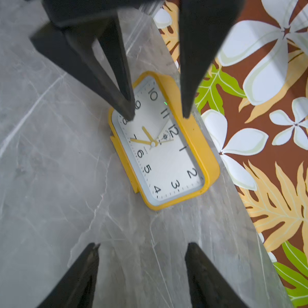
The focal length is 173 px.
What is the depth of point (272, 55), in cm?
37.4
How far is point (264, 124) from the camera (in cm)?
40.3
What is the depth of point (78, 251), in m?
0.176
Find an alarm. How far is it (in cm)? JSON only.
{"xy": [166, 160], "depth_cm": 19.9}
